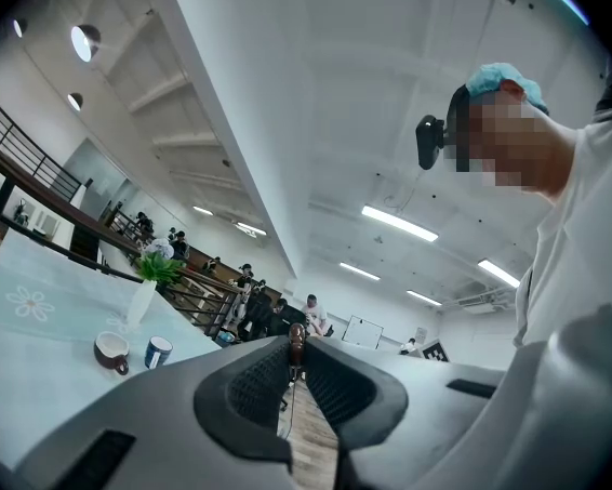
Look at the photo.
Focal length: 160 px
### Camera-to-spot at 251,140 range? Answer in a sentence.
The distance from the camera to the spot at 251,140 is 1.48m.

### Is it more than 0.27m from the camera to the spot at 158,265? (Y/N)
Y

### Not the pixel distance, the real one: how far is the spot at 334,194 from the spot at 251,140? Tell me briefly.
Straight-line distance, the spot at 334,194 to the spot at 251,140: 2.27m.

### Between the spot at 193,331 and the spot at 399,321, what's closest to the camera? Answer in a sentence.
Of the two, the spot at 193,331 and the spot at 399,321, the one nearest the camera is the spot at 193,331.

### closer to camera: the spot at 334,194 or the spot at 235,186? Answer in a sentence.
Of the spot at 334,194 and the spot at 235,186, the camera is closer to the spot at 334,194.

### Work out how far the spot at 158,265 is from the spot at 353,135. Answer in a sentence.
Taking depth into account, the spot at 158,265 and the spot at 353,135 are 2.77m apart.

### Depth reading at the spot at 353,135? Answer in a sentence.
The z-distance from the camera to the spot at 353,135 is 2.23m.

